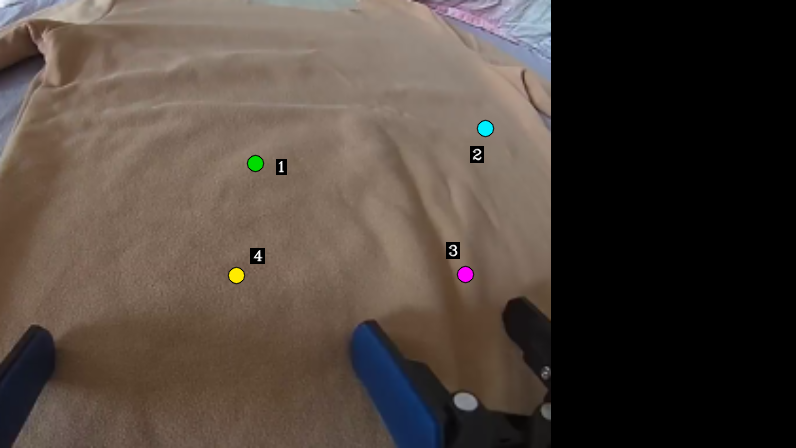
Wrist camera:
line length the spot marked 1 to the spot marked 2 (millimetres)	182
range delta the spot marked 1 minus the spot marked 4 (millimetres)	35
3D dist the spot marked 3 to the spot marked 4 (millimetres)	102
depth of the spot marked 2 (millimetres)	223
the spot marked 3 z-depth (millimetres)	143
